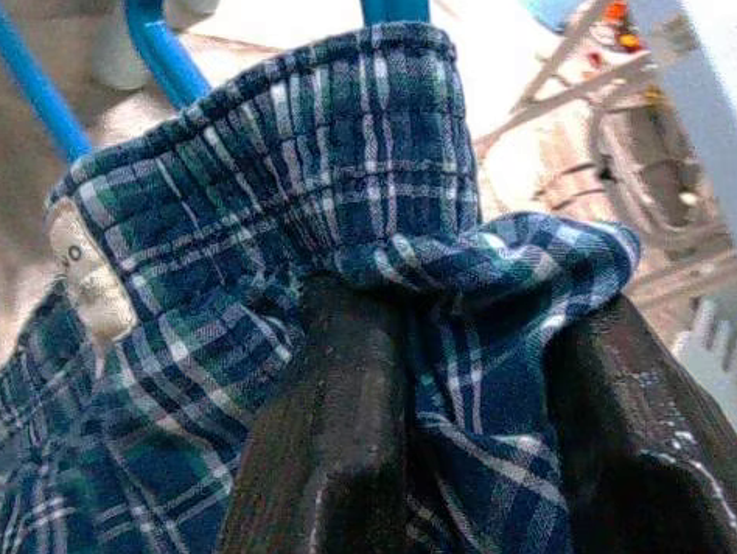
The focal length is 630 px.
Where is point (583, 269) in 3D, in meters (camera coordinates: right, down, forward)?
(0.025, -0.001, 0.073)

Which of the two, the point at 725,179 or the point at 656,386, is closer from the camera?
the point at 656,386

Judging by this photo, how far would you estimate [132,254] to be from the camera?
0.106 m

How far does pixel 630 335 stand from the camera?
0.070m

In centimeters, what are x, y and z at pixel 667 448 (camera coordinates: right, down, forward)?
(2.8, 1.6, 5.9)

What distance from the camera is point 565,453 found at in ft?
0.221

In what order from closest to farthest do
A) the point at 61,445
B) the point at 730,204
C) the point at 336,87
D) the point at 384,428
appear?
the point at 384,428 → the point at 336,87 → the point at 61,445 → the point at 730,204

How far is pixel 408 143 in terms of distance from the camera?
0.287ft

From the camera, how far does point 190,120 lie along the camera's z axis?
100 millimetres

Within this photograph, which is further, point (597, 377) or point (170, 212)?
point (170, 212)

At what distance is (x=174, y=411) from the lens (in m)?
0.099

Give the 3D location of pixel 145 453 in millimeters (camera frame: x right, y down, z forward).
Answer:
(-34, 27, 101)

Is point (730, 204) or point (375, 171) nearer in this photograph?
point (375, 171)

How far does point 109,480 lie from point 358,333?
55mm

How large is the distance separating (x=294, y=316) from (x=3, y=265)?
2.864ft

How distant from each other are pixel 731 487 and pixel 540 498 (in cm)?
2.2

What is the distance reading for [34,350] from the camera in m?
0.152

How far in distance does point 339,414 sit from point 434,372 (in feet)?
0.071

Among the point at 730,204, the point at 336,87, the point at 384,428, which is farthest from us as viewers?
the point at 730,204

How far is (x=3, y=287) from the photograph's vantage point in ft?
2.724

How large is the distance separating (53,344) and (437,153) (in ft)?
0.329

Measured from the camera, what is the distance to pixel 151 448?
0.101m
